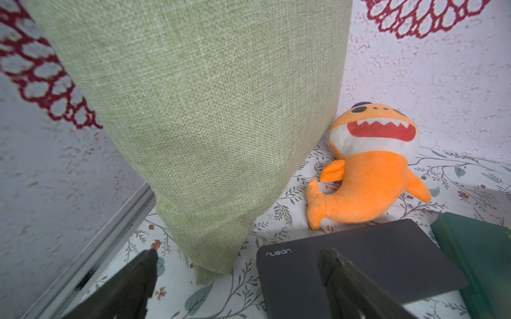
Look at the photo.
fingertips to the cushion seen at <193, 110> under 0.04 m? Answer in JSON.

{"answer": false}

